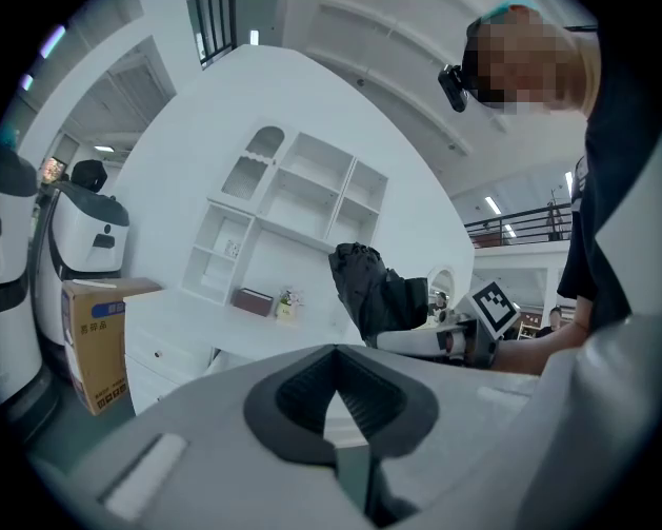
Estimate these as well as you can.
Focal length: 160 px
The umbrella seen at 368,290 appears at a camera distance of 186 mm.
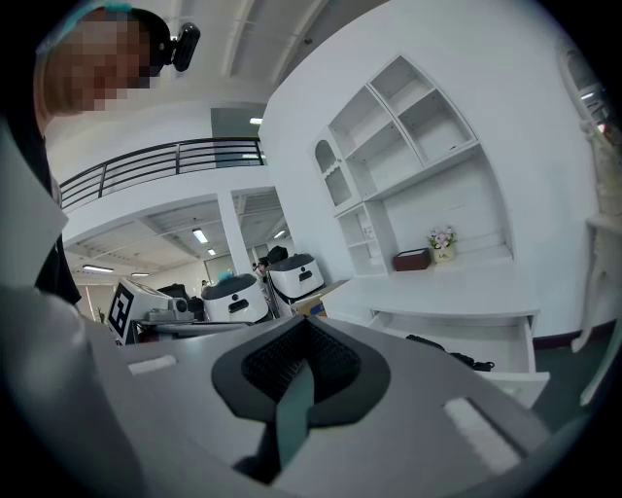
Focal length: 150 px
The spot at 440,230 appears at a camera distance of 625 mm.
